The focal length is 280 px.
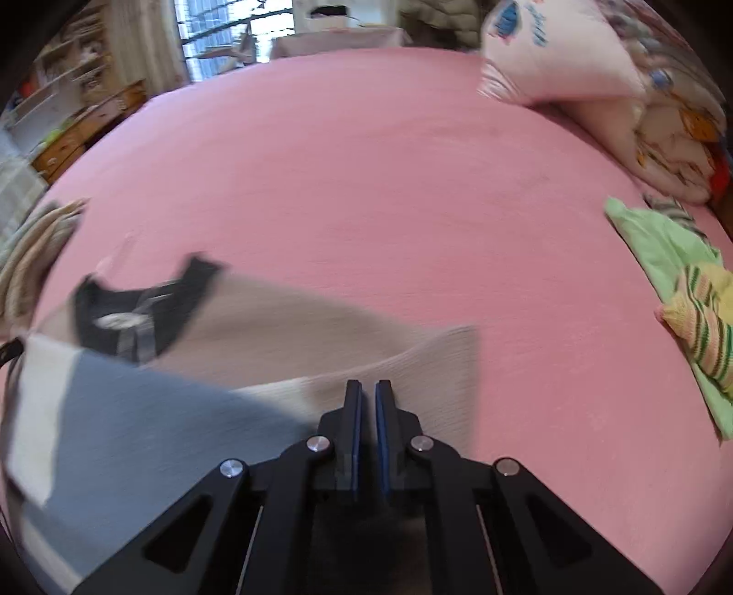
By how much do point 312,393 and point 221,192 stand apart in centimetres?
20.8

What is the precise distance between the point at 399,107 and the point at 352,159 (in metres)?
0.189

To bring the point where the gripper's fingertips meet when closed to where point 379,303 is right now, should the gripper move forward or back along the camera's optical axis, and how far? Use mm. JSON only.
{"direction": "forward", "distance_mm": 25}

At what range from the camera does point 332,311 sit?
0.144 metres

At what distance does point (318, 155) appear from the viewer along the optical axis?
23.9 cm

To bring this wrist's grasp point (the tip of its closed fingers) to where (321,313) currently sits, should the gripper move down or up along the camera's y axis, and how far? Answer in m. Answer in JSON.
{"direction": "up", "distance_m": 0.037}

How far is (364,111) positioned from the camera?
1.016 ft

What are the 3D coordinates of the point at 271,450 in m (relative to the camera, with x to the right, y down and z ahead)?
(-0.038, 0.053, 0.096)

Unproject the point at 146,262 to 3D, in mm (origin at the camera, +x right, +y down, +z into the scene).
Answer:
(-181, -43, 173)

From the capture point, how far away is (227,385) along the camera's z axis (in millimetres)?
122

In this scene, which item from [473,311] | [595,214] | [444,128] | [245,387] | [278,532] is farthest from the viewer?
[444,128]

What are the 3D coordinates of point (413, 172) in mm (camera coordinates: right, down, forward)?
(41, -128, 224)

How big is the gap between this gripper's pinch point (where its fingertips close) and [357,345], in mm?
24

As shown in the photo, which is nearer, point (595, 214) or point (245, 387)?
point (245, 387)

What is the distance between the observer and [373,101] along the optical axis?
33.6 centimetres

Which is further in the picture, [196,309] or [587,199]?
[587,199]

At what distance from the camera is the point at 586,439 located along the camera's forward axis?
110 mm

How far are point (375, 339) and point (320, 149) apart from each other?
0.219 meters

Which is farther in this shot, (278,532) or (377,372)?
(377,372)

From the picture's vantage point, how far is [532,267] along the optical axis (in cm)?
17.2

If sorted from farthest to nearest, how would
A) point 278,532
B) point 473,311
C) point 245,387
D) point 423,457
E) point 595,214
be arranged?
point 595,214, point 473,311, point 245,387, point 423,457, point 278,532

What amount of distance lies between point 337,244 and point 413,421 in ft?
0.408

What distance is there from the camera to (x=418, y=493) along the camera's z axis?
62mm

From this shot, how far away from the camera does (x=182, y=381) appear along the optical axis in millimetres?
108

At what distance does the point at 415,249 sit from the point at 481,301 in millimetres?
54

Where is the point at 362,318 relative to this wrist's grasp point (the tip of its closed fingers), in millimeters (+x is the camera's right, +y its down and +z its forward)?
(-4, -35, 14)
